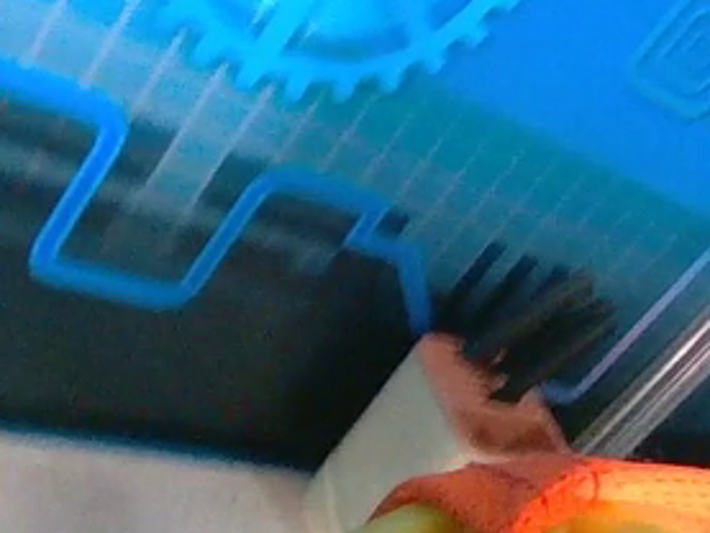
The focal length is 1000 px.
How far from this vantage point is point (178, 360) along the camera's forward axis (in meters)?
0.857

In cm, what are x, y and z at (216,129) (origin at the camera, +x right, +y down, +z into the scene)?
(-9.5, -9.7, 71.4)

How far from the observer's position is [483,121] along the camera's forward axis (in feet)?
2.549

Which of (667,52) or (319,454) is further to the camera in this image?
(319,454)

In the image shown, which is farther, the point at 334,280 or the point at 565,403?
the point at 565,403

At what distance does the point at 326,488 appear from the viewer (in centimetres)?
91.7

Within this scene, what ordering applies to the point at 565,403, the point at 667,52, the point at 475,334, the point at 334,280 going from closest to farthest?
the point at 667,52 → the point at 334,280 → the point at 475,334 → the point at 565,403

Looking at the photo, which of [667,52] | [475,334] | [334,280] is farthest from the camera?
[475,334]

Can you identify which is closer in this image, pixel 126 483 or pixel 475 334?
pixel 126 483

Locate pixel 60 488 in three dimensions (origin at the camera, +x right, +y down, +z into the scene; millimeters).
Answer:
(-221, 167, 817)

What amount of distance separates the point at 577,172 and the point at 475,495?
2.586 ft

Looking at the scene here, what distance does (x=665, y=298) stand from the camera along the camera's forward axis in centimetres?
100.0

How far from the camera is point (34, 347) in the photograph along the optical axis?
799 millimetres

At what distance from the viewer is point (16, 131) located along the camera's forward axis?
2.203ft

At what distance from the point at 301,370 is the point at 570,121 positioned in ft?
1.062

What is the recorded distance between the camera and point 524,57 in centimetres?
74.6

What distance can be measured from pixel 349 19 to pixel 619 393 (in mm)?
594

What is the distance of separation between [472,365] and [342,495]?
0.160 metres

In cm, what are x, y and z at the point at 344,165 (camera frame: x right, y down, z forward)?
(-0.6, -7.8, 76.8)

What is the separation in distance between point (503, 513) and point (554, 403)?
1.013 meters

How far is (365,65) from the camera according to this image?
711 millimetres

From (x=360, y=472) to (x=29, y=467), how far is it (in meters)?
0.261

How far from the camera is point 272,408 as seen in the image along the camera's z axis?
3.068 feet
